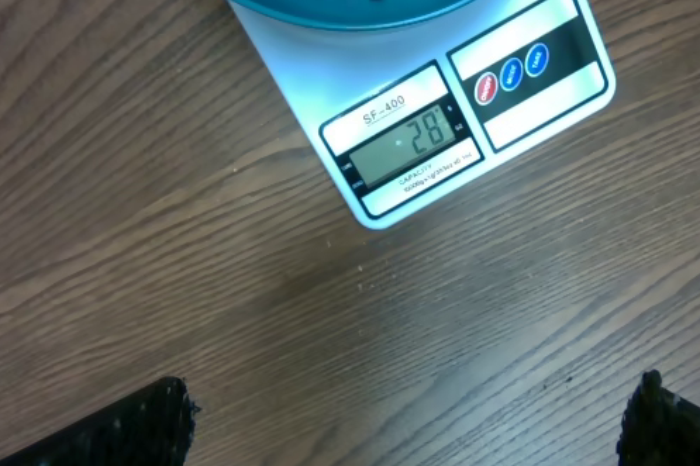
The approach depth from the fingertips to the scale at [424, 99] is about 17 centimeters.
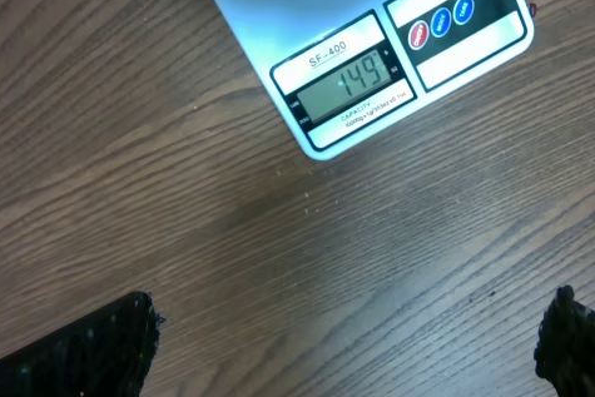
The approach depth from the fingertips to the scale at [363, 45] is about 17 centimeters.
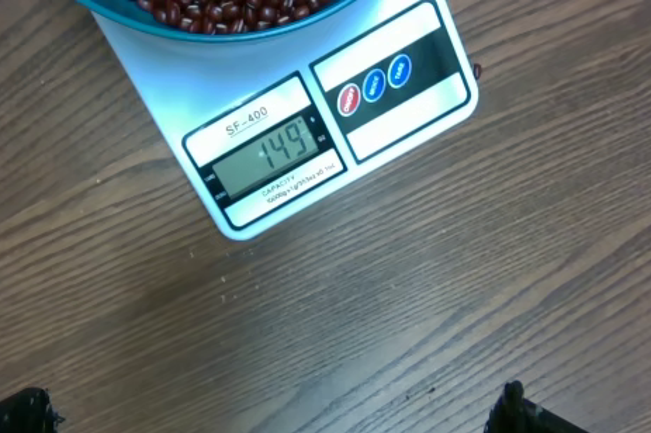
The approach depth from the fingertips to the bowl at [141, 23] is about 13 centimeters.
